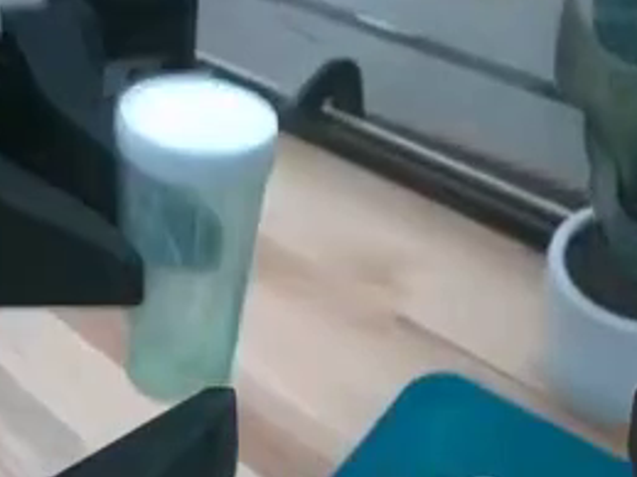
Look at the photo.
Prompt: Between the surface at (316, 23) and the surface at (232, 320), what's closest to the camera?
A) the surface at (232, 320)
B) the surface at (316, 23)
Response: A

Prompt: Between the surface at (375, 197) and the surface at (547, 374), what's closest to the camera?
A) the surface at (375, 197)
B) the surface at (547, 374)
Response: B

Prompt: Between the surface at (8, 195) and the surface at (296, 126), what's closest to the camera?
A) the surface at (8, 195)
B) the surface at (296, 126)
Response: A

